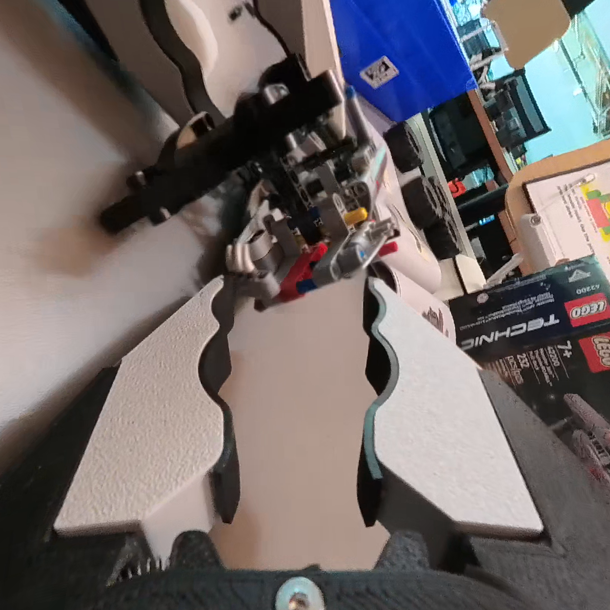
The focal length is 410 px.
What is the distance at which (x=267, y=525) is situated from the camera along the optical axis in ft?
0.48

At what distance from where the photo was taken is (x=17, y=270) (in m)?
0.11

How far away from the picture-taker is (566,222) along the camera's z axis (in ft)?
1.58

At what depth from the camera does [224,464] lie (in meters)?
0.07

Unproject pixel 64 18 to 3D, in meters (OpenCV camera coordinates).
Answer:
(-0.091, -0.107, 0.157)

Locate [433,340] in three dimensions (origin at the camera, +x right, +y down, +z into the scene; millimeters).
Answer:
(31, 9, 101)

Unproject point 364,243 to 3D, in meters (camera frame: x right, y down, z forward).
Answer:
(0.020, -0.020, 0.141)

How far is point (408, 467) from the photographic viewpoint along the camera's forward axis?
2.75 inches

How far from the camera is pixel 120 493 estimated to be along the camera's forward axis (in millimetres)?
64

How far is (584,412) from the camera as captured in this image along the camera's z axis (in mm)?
352

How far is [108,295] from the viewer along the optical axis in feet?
0.43

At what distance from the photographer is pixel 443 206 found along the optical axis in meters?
0.50
